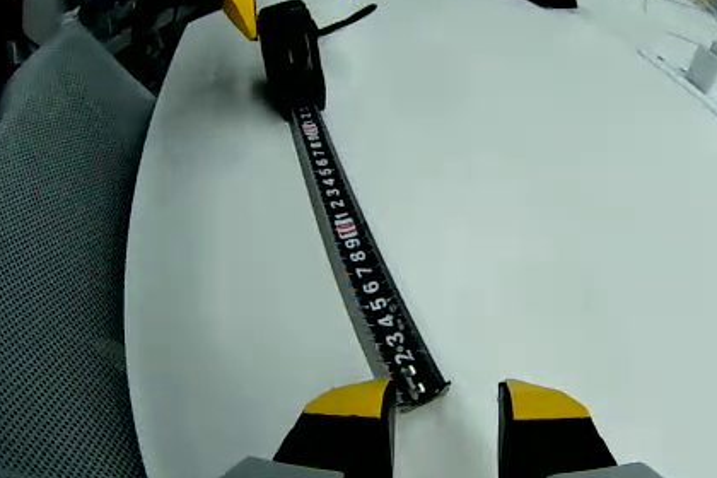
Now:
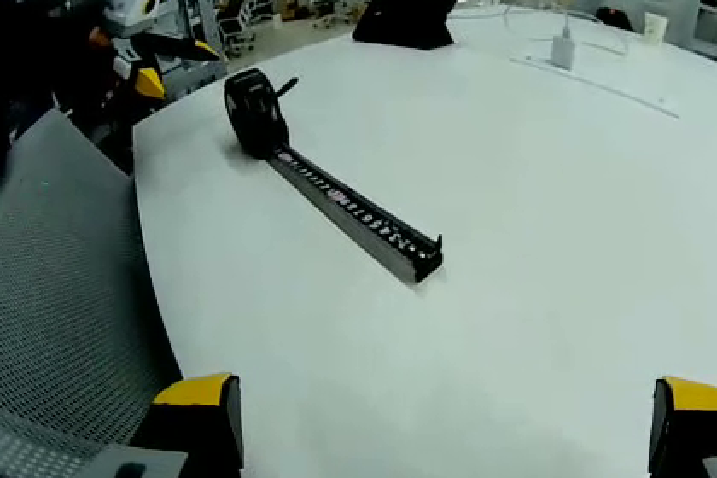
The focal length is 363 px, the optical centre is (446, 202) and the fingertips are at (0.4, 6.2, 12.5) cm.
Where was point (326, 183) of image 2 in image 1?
[337, 187]
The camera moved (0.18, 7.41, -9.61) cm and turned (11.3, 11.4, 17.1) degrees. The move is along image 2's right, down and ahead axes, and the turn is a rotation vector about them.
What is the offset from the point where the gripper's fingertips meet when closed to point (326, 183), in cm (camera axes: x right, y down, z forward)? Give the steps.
In image 1: (337, 187)
Lens distortion: small
With the camera's turn undone = (337, 187) rotated by (-11.3, -11.4, -17.1) degrees = (261, 308)
Disparity in y = 308 - 183 = 125 px
Pixels from centre = 308 - 202 = 106 px
Depth = (focal length * move down - pixels from centre * move ahead) / disparity = (363 * 7.41 - 106 * (-9.61)) / 125 = (2689.83 - (-1018.66)) / 125 = 3708.49 / 125 = 29.7 cm
Right of the camera ~ -10.1 cm
Down from the camera ~ -1.7 cm
From the fingertips = (right, down, depth) - fingertips = (-10.1, -1.7, 29.7) - (0.4, 6.2, 12.5) = (-10.5, -7.9, 17.2) cm
Would closing now pinch that exact spot? no
